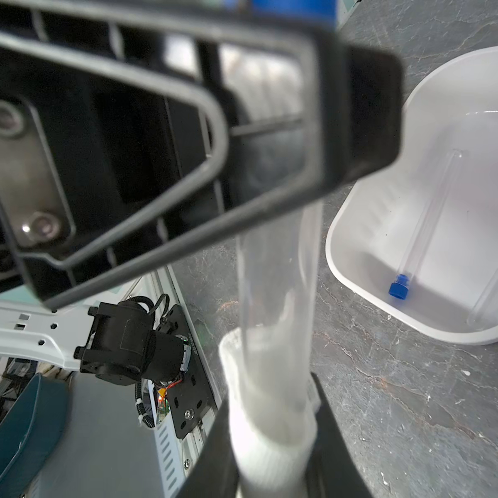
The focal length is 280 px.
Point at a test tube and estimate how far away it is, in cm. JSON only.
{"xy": [447, 172], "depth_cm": 30.0}
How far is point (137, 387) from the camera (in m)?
0.47
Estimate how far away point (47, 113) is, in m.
0.06
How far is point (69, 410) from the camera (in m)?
0.62
